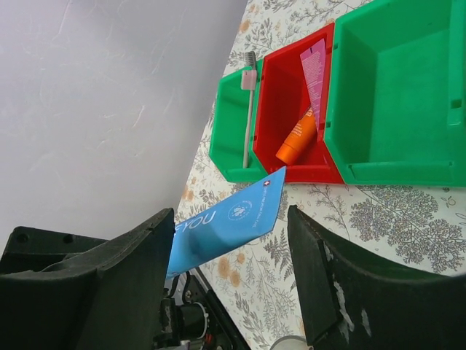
Euclidean distance, fingertips → the orange tube? Use a full sentence.
Answer: Right now, the orange tube is 269 mm from the gripper tips.
How big is the gap between the gripper tips and the toothbrush? Use a full sentence.
Answer: From the end effector fingertips to the toothbrush it is 318 mm.
